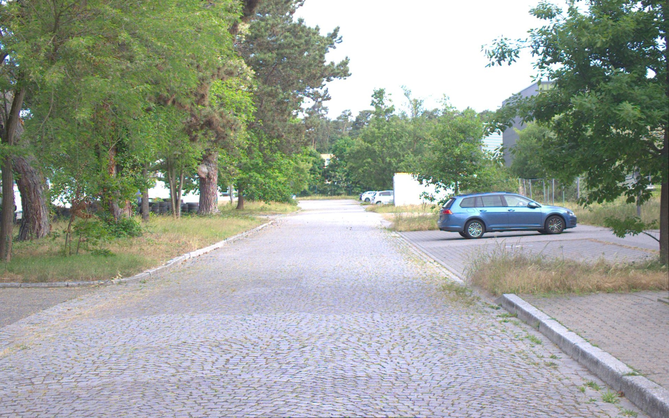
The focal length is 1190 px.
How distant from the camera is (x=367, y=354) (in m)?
11.2

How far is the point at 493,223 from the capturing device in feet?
128

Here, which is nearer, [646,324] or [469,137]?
[646,324]

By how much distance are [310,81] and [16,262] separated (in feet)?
116

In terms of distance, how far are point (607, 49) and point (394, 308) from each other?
4.80m

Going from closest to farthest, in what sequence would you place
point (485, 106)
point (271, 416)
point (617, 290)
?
point (271, 416) < point (617, 290) < point (485, 106)

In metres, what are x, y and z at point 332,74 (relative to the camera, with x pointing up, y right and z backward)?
(6.33, 0.03, -58.50)

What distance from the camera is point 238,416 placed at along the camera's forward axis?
8.23 meters

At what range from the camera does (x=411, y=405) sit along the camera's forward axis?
28.6ft

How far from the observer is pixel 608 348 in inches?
436

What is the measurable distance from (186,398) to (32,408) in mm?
1147

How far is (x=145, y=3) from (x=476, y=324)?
971 centimetres

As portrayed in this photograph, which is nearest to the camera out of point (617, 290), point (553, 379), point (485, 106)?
point (553, 379)

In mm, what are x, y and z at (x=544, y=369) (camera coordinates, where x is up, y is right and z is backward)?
(-1453, 1885, -10623)

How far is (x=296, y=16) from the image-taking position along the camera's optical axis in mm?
61078

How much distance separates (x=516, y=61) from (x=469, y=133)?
1231 inches

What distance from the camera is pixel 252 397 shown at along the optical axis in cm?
886

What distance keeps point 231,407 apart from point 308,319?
18.8ft

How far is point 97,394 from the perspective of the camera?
9417 mm

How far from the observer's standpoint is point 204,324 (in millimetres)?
13821

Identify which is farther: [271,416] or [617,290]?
[617,290]

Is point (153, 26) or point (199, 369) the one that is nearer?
point (199, 369)

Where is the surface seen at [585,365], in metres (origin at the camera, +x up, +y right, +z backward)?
(-1.46, 2.30, -10.85)
